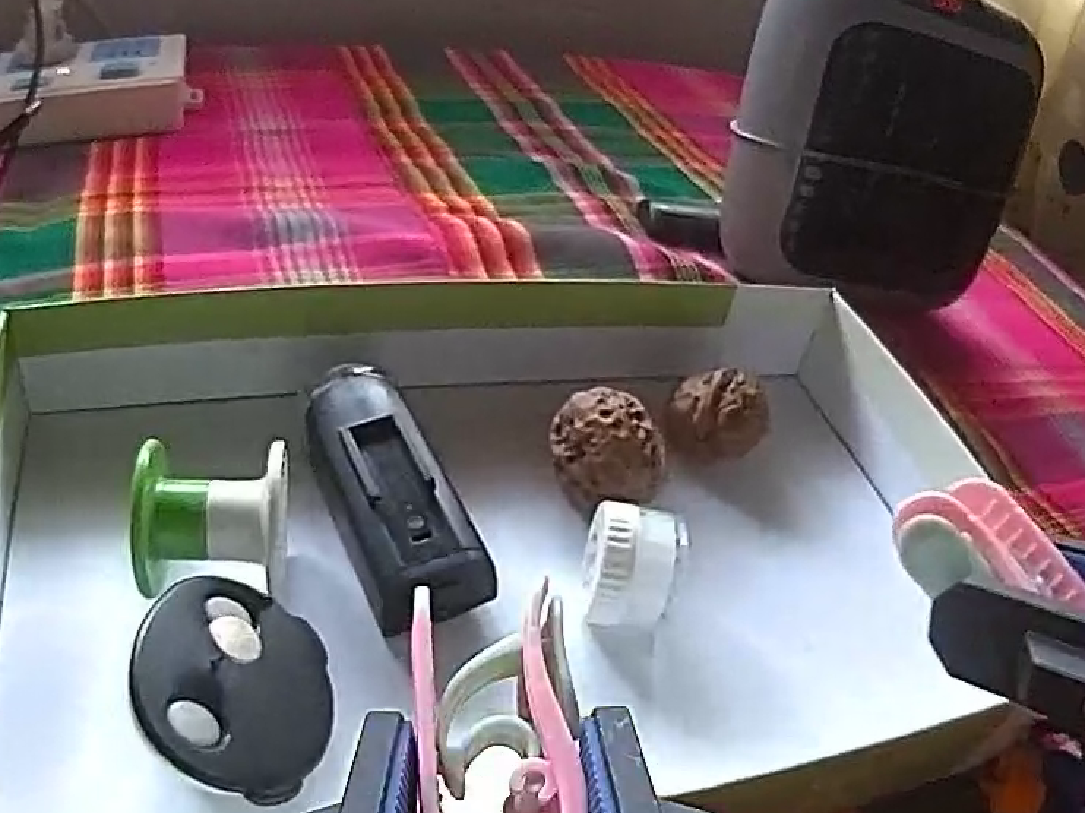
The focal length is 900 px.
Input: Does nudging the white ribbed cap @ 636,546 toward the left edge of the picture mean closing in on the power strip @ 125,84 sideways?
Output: yes
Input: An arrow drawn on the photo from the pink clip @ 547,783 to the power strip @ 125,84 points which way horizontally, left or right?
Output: left
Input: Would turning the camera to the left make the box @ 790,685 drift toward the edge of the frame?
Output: yes
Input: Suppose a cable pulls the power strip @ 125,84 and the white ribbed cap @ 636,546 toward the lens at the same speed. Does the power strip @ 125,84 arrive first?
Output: no
